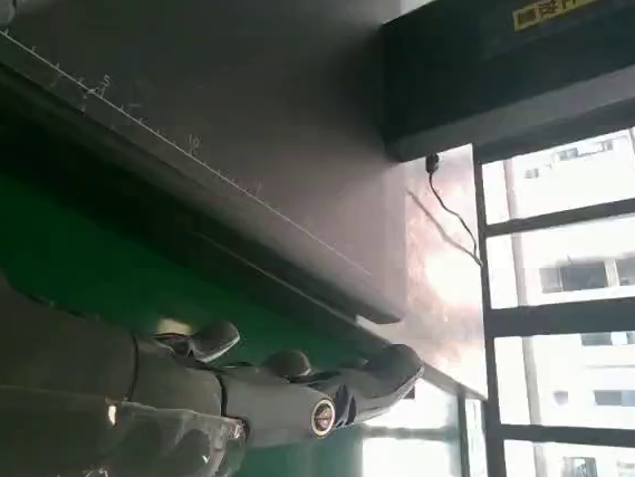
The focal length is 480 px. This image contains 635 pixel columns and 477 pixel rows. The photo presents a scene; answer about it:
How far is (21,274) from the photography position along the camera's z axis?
20.7 cm

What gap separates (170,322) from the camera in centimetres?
27.3

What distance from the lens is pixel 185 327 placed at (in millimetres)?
282

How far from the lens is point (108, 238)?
245 mm

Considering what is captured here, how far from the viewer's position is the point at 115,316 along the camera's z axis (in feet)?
0.800
